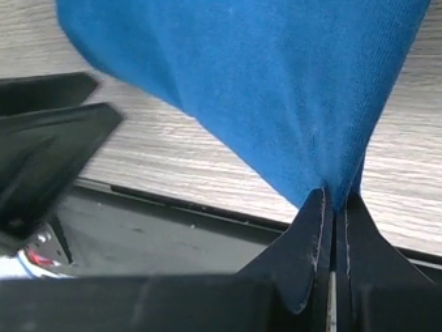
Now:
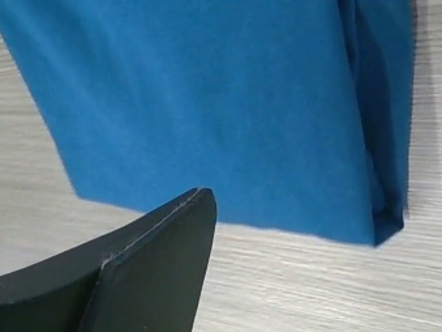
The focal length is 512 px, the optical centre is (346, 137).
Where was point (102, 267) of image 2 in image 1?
on the gripper
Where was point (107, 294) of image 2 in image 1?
on the gripper
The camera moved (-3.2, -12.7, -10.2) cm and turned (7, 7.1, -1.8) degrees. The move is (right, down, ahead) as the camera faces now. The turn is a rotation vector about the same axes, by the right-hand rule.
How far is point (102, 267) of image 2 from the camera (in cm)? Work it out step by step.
Same point in image 1: it moves with the camera, so can't triangulate
Depth by eye ≈ 8.4 cm
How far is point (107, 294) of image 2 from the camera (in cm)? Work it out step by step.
Same point in image 1: it moves with the camera, so can't triangulate
Depth by eye ≈ 8.2 cm
